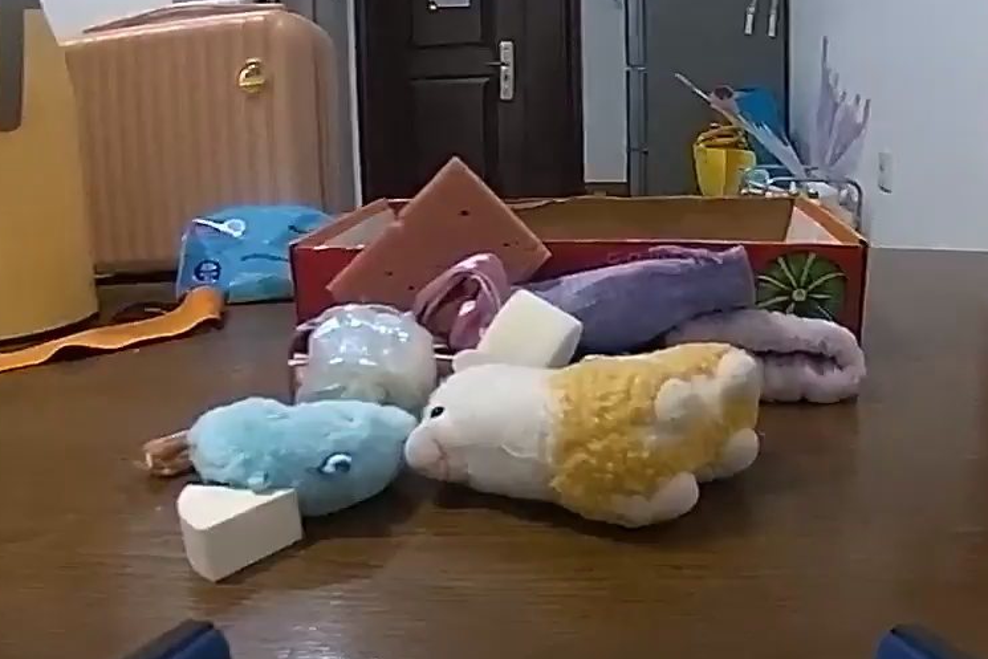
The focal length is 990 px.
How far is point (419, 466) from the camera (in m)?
0.374
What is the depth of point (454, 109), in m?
4.947
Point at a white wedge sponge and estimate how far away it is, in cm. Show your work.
Pixel: (236, 528)
Opposite edges: (235, 488), (247, 568)
Apparent span = √((247 − 235)² + (568 − 488)²) = 81 px
Actual span ≈ 2.8 cm
Distance from the camera = focal length × actual span / apparent span = 990 × 2.8 / 81 = 34.2 cm
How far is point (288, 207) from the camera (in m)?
0.765
